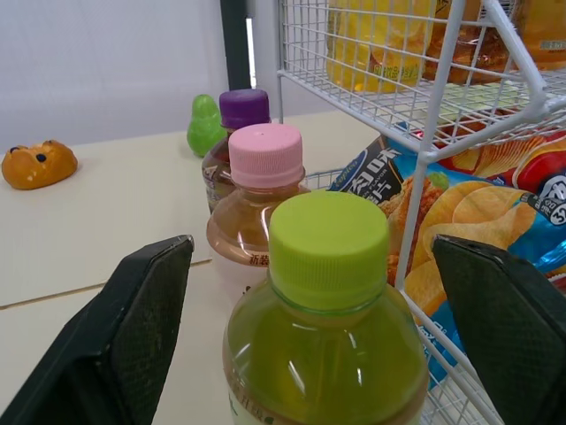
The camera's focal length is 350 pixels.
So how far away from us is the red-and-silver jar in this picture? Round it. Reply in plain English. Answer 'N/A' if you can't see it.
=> N/A
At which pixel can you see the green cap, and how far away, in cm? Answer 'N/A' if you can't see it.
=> (328, 246), 7 cm
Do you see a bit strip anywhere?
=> No
